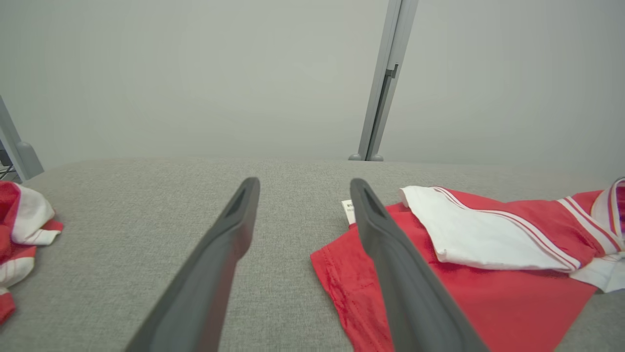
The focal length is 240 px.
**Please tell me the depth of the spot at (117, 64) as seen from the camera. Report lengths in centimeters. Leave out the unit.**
57.1

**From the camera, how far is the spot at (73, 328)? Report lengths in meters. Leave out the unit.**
0.155

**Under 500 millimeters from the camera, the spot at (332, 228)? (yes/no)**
yes

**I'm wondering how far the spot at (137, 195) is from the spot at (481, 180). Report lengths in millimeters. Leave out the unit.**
512

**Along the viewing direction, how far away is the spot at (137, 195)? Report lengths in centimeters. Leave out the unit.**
29.1

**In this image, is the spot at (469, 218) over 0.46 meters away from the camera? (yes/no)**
no

